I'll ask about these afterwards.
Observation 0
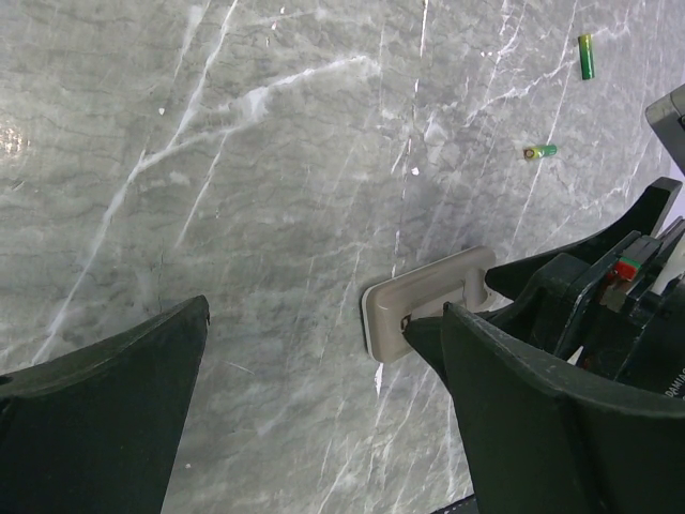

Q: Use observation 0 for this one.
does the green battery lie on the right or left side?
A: Right
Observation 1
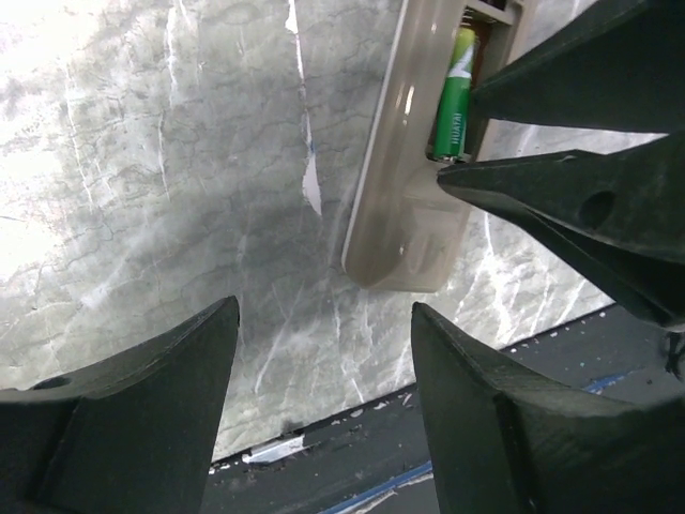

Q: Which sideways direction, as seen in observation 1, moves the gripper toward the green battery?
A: Right
